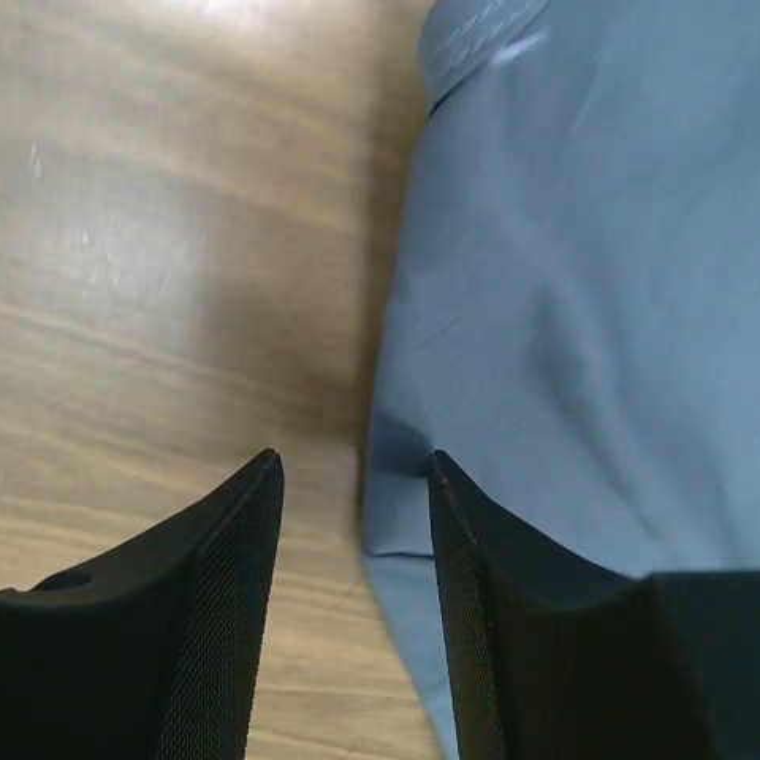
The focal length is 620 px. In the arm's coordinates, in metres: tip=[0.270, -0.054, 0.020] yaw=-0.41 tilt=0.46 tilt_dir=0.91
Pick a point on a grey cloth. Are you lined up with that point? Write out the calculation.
Grey cloth: at (635, 228)
Going straight down, the gripper lands at: (348, 445)
Gap right in the picture ≈ 0.066 m
Gap up in the picture ≈ 0.054 m
Picture right, in the arm's axes = (cos(yaw), sin(yaw)) = (cos(-0.41), sin(-0.41)) = (0.917, -0.399)
Picture up, in the arm's axes = (-sin(yaw), cos(yaw)) = (0.399, 0.917)
Move = gap right × picture right + gap up × picture up = 0.066 × (0.917, -0.399) + 0.054 × (0.399, 0.917) = (0.082, 0.023) m
Goal = tip + move = (0.270, -0.054) + (0.082, 0.023) = (0.352, -0.031) m
Length of the move = √(0.082² + 0.023²) = 0.085 m
Lined up (within 0.02 m)? 0.085 ≥ 0.02, so no
